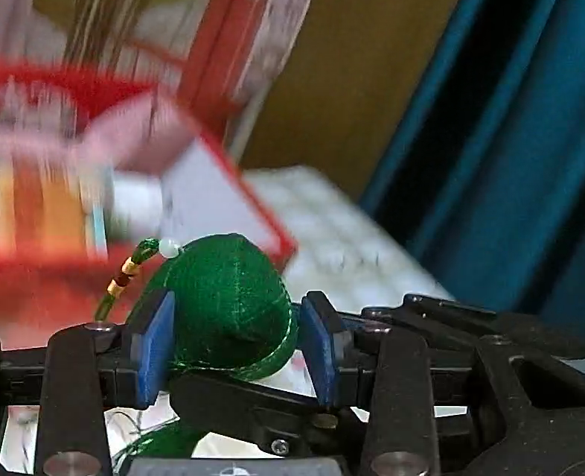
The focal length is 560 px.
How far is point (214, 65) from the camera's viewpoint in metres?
0.595

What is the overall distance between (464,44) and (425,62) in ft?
0.219

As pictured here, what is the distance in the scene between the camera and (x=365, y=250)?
2.043 feet

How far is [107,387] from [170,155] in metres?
0.320

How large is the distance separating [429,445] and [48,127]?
16.25 inches

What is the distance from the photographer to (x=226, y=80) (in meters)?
0.607

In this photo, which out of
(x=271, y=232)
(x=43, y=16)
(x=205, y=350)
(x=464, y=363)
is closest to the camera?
(x=464, y=363)

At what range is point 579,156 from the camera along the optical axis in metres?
0.591

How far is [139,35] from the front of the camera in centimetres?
53.9

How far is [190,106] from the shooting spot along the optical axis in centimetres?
61.5

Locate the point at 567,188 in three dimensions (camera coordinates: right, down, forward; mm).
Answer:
(326, -50, 607)

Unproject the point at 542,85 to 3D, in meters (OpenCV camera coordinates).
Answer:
(0.300, -0.171, 0.603)

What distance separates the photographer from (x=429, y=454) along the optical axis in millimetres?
67

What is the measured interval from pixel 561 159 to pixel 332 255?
295 millimetres

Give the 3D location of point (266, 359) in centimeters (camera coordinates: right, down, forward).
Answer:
(-0.6, 3.1, 14.2)

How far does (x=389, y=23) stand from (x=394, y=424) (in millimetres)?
707

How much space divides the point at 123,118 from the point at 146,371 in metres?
0.318

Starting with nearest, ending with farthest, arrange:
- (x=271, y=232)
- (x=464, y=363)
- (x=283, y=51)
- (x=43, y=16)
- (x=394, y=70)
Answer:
1. (x=464, y=363)
2. (x=271, y=232)
3. (x=43, y=16)
4. (x=283, y=51)
5. (x=394, y=70)

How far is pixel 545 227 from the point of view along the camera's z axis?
63.1 cm

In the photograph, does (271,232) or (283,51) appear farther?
(283,51)

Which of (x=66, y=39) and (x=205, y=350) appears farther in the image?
(x=66, y=39)

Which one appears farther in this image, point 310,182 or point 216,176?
point 310,182

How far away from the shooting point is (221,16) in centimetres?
56.4
